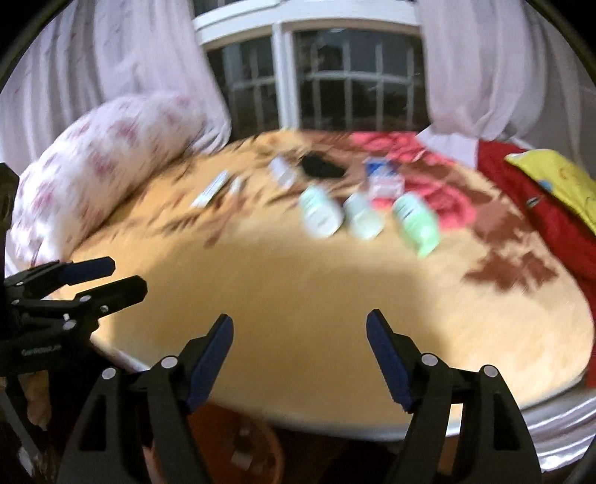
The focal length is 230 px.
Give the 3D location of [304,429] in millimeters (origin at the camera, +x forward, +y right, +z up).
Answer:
(131, 3, -122)

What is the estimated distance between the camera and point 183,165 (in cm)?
57.6

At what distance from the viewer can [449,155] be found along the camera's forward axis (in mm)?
458

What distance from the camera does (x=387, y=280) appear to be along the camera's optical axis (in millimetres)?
202

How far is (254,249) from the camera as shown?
261 millimetres

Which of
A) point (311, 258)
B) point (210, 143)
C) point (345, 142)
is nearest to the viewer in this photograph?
point (311, 258)

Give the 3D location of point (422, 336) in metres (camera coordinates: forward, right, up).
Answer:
(0.145, 0.090, -0.058)

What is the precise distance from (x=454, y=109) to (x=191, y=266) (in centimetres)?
65.0

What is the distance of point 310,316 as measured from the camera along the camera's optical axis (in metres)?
0.172

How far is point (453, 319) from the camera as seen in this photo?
0.149m

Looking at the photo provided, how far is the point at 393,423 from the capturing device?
0.115 meters

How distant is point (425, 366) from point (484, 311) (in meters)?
0.139

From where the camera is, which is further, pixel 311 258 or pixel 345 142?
pixel 345 142

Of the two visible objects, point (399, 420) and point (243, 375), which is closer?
point (399, 420)

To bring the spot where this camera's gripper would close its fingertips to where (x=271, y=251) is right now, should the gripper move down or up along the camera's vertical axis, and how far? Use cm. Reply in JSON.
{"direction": "up", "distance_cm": 4.4}

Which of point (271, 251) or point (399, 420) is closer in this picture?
point (399, 420)

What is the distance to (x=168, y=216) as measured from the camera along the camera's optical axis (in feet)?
1.204

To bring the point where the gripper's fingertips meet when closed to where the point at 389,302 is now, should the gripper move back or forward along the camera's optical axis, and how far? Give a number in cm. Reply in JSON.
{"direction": "forward", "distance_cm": 4.8}

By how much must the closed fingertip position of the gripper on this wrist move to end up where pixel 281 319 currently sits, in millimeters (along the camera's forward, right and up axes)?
(41, -16, -10)

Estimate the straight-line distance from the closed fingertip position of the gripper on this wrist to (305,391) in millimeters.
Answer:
52

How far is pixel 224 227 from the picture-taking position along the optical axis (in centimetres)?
32.7

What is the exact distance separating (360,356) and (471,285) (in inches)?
5.34

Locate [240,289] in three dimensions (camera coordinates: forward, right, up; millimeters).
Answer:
(197, -52, -27)

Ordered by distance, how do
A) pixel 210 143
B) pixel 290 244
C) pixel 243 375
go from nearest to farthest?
1. pixel 243 375
2. pixel 290 244
3. pixel 210 143

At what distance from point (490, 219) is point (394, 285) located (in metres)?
0.284

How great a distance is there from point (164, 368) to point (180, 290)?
0.151 metres

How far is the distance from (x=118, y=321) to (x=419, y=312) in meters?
0.297
